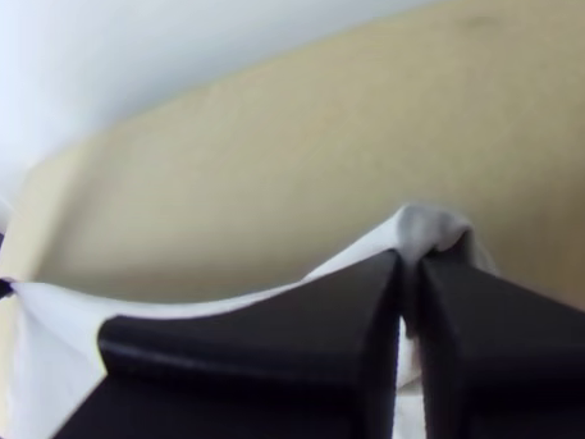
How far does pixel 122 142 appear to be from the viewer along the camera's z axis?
20.96 inches

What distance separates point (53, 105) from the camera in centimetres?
58.9

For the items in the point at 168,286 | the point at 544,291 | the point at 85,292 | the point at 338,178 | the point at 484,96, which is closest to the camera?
the point at 544,291

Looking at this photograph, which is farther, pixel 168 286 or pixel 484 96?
pixel 168 286

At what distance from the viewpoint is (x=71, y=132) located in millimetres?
644

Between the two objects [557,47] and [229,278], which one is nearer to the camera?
[557,47]

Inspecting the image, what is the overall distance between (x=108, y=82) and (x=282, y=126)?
1.024ft

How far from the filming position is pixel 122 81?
0.517 m

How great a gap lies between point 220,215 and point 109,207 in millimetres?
202

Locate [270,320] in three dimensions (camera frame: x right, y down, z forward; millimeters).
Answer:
(-3, 13, 58)

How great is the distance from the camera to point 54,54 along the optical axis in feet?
1.602

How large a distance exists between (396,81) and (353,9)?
11.7cm

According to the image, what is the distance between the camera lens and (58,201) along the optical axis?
59.6 centimetres

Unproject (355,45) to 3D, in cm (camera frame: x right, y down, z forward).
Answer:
(4.8, -14.3, 34.1)

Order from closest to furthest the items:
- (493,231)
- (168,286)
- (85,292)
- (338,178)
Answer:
(493,231), (338,178), (168,286), (85,292)

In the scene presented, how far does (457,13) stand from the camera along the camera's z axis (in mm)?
287

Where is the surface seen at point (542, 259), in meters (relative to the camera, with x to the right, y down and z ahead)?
(0.116, 0.022, 0.184)

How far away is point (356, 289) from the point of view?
7.3cm

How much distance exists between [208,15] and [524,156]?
33.5 cm

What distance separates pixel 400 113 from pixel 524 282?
142 mm

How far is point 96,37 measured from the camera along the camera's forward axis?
454 millimetres

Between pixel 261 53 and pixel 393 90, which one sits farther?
pixel 261 53
